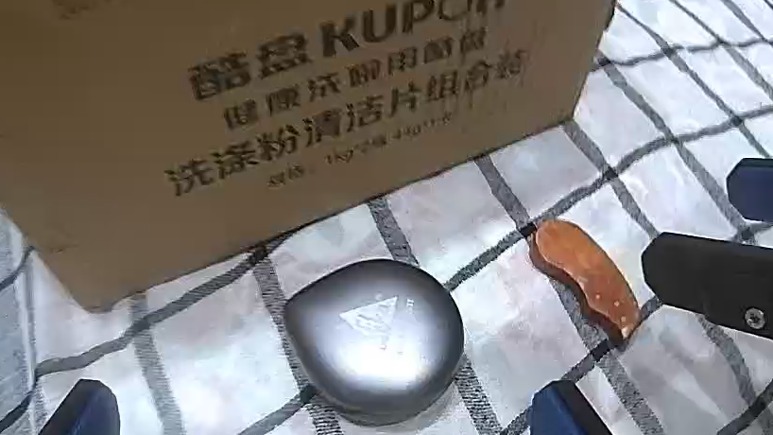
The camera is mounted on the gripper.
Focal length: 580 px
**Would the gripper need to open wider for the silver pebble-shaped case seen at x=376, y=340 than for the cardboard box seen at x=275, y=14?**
no

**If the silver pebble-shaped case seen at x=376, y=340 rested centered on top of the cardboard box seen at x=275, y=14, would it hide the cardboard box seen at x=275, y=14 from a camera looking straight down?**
no

